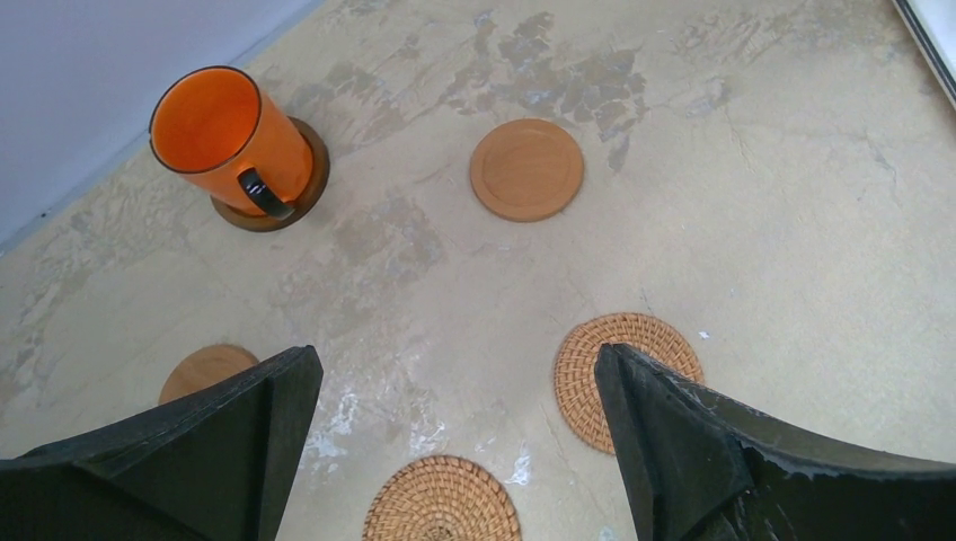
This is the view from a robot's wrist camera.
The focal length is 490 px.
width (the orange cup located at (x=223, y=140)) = 81 mm.
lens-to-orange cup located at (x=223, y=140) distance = 394 mm.
